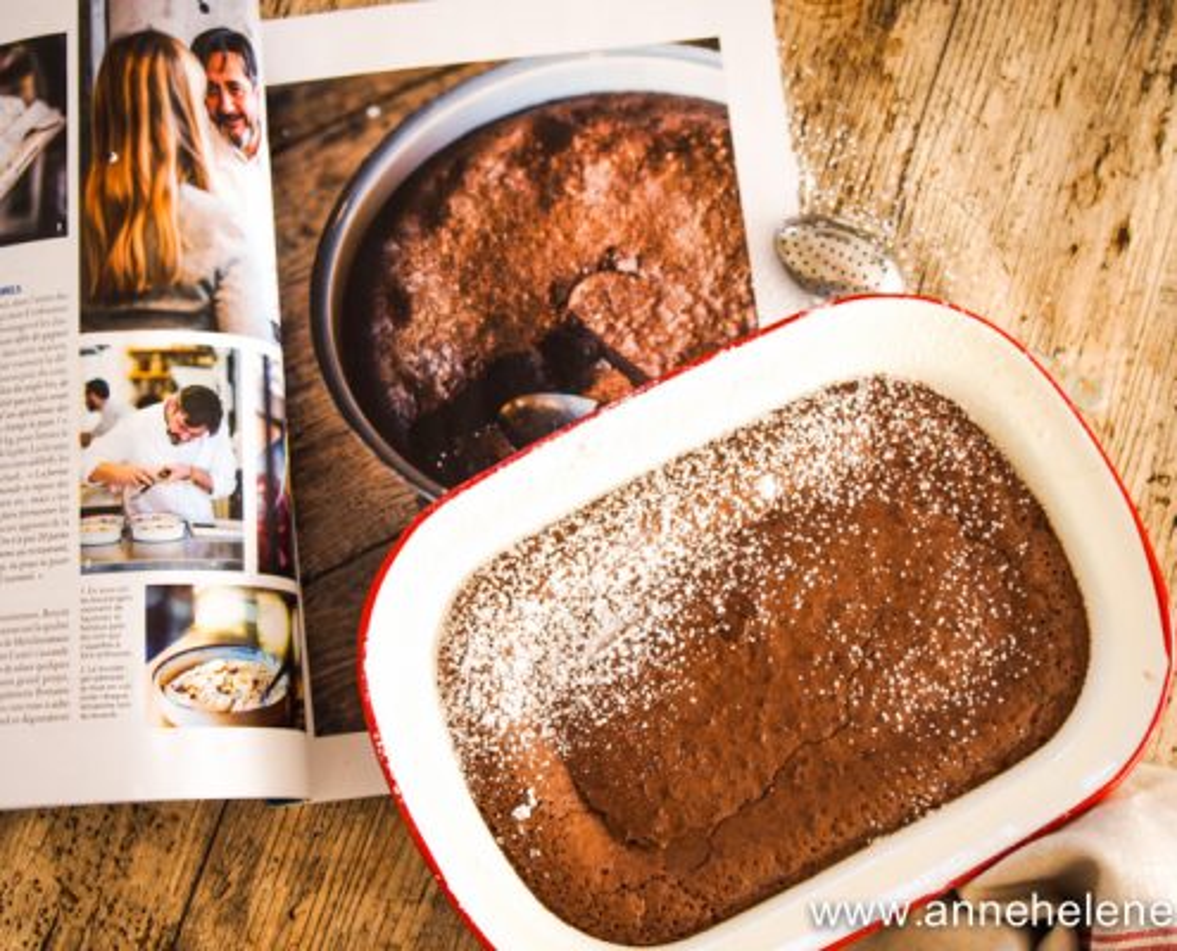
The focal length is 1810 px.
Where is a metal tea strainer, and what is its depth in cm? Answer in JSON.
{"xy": [835, 257], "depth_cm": 72.0}
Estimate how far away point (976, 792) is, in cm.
66.4
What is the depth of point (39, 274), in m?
0.721
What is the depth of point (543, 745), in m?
0.676
